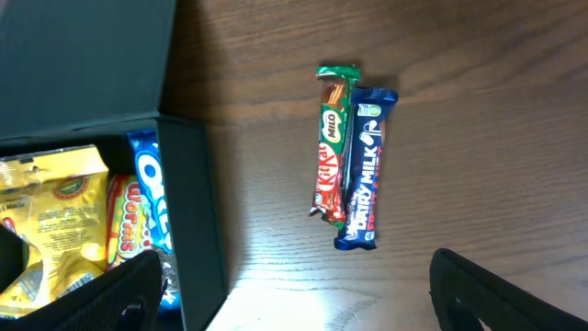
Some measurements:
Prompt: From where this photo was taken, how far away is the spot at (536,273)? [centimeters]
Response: 26.3

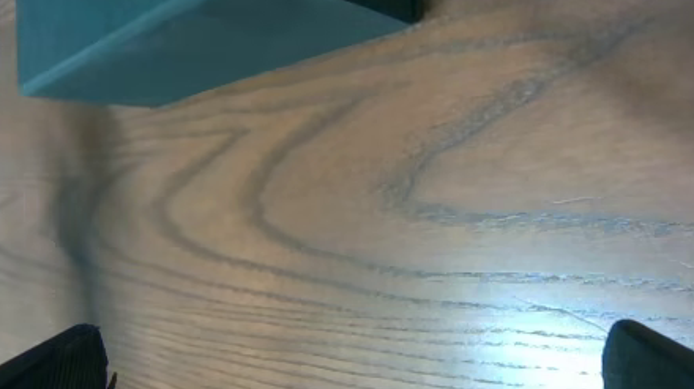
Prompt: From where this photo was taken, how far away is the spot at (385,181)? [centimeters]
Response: 22.3

